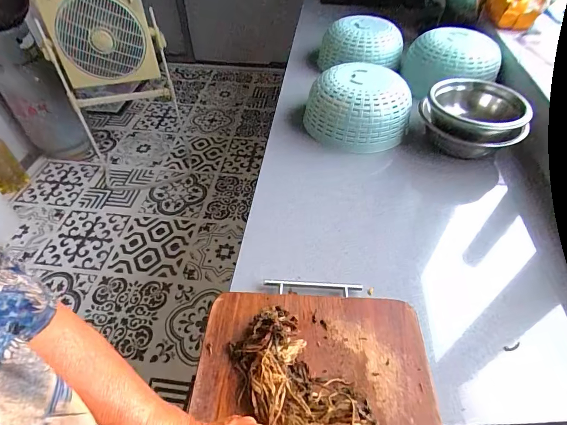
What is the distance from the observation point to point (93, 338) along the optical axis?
29.2cm

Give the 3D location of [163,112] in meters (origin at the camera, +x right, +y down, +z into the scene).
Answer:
(-0.812, -0.679, 2.357)

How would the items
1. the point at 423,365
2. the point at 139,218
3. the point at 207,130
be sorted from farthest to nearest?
the point at 207,130
the point at 139,218
the point at 423,365

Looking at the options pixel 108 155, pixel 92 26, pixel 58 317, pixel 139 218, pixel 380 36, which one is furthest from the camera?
pixel 108 155

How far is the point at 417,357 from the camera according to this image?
16.82 inches

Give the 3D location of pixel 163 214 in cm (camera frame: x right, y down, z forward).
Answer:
(-61.1, 1.2, 176.7)

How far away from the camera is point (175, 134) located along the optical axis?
88.36 inches

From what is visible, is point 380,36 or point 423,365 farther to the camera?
point 380,36

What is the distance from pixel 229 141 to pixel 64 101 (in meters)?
0.907

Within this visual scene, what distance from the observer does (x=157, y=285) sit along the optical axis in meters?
1.477

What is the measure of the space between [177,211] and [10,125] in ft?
3.070

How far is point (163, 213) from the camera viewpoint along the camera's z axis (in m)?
1.780

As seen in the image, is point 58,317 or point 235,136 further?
point 235,136

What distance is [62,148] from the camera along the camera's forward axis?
1.948 metres

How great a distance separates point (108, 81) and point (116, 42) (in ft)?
0.608

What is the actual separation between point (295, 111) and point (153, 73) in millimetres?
1008

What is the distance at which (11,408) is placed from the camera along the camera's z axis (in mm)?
190

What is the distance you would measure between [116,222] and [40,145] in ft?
2.265

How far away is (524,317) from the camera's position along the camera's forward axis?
107.8 cm

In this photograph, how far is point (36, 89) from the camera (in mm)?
1647

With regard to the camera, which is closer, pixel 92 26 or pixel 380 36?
pixel 380 36

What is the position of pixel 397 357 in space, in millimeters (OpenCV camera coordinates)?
(140, 178, 428)

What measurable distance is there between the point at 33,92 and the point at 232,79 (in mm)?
1437
